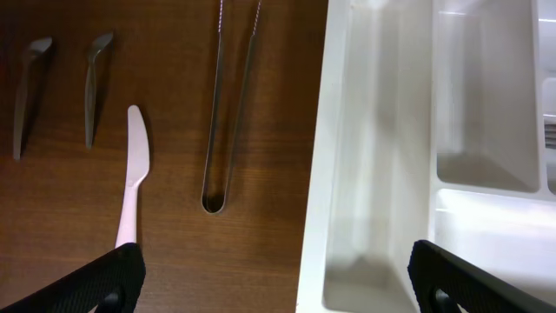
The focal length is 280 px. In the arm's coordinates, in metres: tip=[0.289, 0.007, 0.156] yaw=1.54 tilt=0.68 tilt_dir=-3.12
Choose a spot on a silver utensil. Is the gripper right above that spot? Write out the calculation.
Silver utensil: at (39, 46)
Going straight down, the gripper lands at: (285, 235)
Gap right in the image ≈ -0.264 m
Gap up in the image ≈ 0.193 m
Image right, in the arm's axes = (cos(yaw), sin(yaw)) = (cos(1.54), sin(1.54)) = (0.031, 1.000)
Image up, in the arm's axes = (-sin(yaw), cos(yaw)) = (-1.000, 0.031)
Move = gap right * image right + gap up * image up = -0.264 * (0.031, 1.000) + 0.193 * (-1.000, 0.031) = (-0.201, -0.258) m
New position = tip + move = (0.289, 0.007) + (-0.201, -0.258) = (0.088, -0.251) m
Length of the move = sqrt((-0.201)^2 + (-0.258)^2) = 0.327 m
Lined up (within 0.02 m)? 0.327 >= 0.02, so no
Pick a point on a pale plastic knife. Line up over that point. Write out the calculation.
Pale plastic knife: at (137, 140)
Going straight down, the gripper lands at: (285, 235)
Gap right in the image ≈ -0.146 m
Gap up in the image ≈ 0.089 m
Image right, in the arm's axes = (cos(yaw), sin(yaw)) = (cos(1.54), sin(1.54)) = (0.031, 1.000)
Image up, in the arm's axes = (-sin(yaw), cos(yaw)) = (-1.000, 0.031)
Move = gap right * image right + gap up * image up = -0.146 * (0.031, 1.000) + 0.089 * (-1.000, 0.031) = (-0.094, -0.143) m
New position = tip + move = (0.289, 0.007) + (-0.094, -0.143) = (0.195, -0.136) m
Length of the move = sqrt((-0.094)^2 + (-0.143)^2) = 0.171 m
Lined up to begin with (within 0.02 m)? 0.171 >= 0.02, so no
